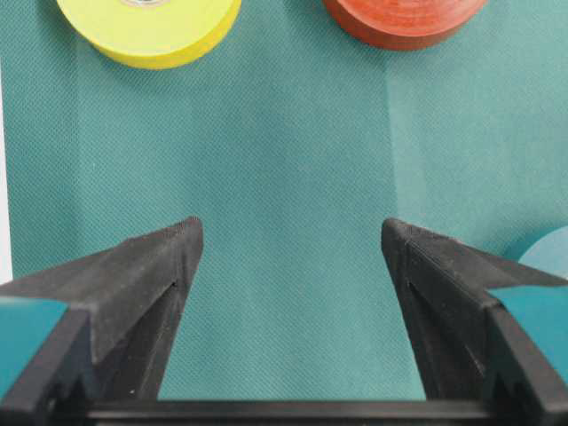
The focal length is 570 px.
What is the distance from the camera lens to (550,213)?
23.0 cm

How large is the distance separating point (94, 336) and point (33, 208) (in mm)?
153

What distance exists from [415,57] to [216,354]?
5.76 inches

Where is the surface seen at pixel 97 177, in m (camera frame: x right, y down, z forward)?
(-0.072, -0.012, 0.229)

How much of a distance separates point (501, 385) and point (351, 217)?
14.0 centimetres

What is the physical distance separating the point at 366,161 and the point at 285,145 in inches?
1.32

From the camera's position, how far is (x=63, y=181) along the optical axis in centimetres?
22.9

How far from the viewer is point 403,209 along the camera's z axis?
23.0 cm

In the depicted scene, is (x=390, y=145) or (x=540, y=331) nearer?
(x=540, y=331)

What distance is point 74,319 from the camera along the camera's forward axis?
9.2 cm

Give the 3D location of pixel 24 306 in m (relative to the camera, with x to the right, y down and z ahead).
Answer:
(-0.042, 0.016, 0.094)

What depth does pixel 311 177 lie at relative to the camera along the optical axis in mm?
230

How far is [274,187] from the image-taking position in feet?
0.754

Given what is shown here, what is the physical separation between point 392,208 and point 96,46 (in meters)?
0.133

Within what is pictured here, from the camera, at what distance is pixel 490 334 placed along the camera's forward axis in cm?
9.9

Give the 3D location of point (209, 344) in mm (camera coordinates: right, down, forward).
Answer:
(-26, 55, 227)

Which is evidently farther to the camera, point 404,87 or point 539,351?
point 404,87

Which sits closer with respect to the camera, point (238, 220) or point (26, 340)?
point (26, 340)

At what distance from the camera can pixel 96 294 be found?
0.102 meters

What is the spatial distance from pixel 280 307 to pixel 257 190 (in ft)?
0.158

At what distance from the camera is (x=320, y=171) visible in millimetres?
230
